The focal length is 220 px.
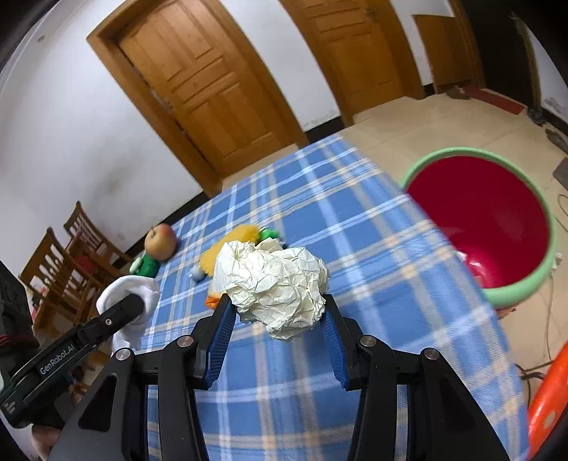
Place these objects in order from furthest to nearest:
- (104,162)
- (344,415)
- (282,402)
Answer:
(104,162) → (282,402) → (344,415)

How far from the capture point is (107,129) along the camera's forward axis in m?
1.194

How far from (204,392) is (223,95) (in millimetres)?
1940

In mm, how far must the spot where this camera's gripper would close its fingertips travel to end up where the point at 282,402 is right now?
95

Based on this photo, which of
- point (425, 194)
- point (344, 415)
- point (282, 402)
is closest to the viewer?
point (344, 415)

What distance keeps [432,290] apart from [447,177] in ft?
0.754

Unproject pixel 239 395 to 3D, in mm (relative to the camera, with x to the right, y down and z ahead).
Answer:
(-37, 140, 163)

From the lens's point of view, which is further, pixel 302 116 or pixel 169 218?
pixel 169 218

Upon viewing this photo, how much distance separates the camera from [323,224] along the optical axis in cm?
25.3

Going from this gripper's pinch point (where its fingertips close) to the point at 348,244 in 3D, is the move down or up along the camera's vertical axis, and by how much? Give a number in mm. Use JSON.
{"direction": "up", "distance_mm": 34}

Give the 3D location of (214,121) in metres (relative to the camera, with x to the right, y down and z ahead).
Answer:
(-0.564, -1.057, 1.647)

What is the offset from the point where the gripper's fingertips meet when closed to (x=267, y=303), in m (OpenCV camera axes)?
(-0.007, -0.007, -0.026)

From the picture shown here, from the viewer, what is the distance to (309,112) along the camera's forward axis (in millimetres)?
1501

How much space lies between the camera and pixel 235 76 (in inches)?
53.88

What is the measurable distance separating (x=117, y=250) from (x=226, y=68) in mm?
1814

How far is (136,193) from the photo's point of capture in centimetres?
165.8

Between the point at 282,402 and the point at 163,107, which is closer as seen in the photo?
the point at 282,402

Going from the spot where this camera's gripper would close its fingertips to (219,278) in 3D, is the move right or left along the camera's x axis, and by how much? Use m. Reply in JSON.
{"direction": "left", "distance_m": 0.032}

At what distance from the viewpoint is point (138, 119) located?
1.239 meters

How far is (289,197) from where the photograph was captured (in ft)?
1.052

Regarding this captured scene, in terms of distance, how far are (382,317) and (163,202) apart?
2.043m

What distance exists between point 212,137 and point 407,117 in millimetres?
1676

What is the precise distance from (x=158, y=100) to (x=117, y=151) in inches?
21.73

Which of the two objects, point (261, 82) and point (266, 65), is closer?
point (266, 65)

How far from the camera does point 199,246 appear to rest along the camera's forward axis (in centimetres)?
36.1

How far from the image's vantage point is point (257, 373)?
0.172 metres

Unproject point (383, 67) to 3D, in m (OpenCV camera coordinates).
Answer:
(0.977, -1.648, 1.391)
